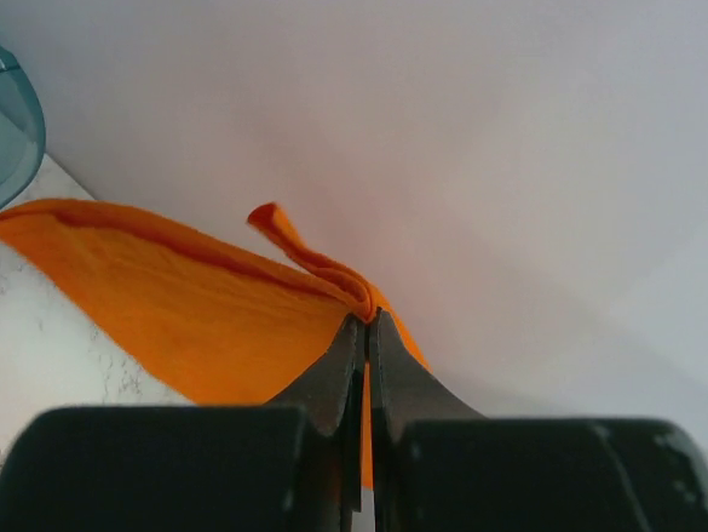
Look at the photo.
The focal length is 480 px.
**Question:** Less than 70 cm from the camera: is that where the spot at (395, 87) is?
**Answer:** Yes

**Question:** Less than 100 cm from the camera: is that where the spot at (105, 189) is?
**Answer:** Yes

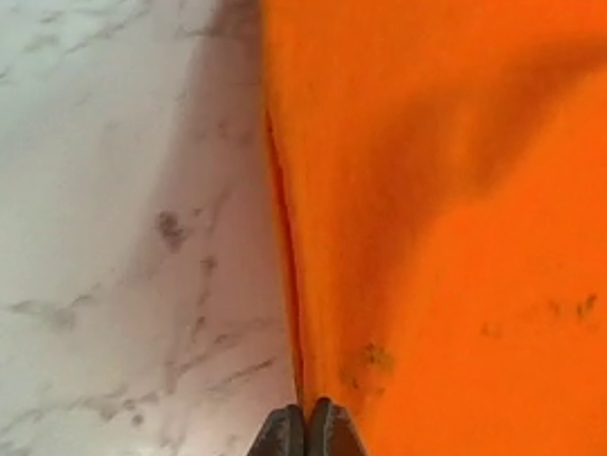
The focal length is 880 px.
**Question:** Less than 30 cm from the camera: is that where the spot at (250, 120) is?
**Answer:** Yes

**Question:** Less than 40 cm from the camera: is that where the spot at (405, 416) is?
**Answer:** Yes

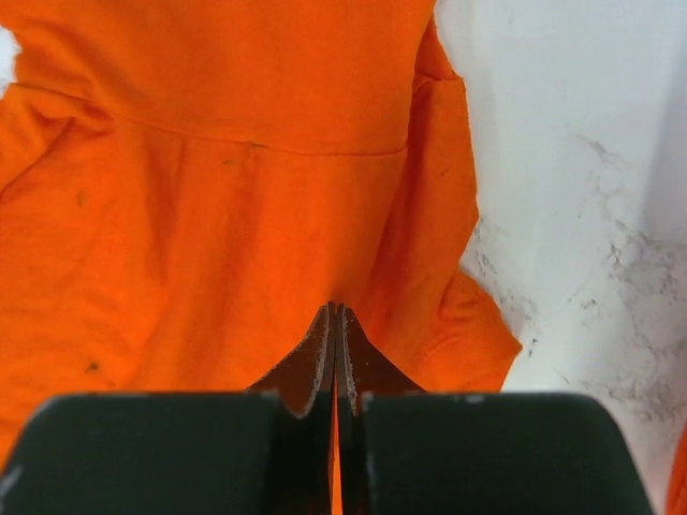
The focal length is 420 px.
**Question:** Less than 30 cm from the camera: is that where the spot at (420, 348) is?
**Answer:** Yes

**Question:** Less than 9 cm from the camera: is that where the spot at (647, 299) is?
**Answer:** No

